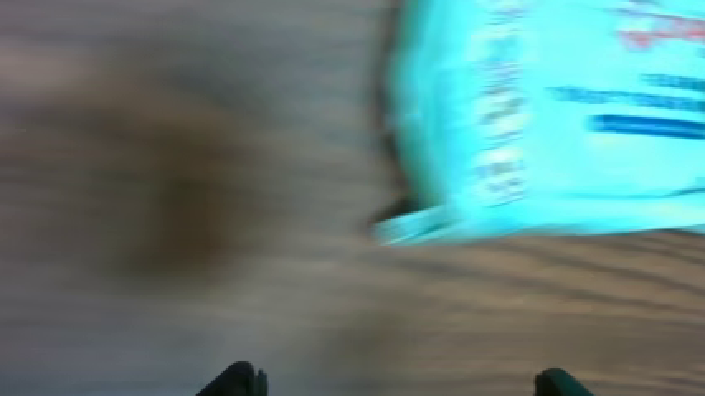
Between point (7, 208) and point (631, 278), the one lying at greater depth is point (631, 278).
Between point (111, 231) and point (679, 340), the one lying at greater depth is point (679, 340).
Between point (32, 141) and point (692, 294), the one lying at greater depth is point (692, 294).
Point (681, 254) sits 17.6 cm from the camera.
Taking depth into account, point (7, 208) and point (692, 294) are 20.6 cm apart.
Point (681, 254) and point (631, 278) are 2.3 cm apart.
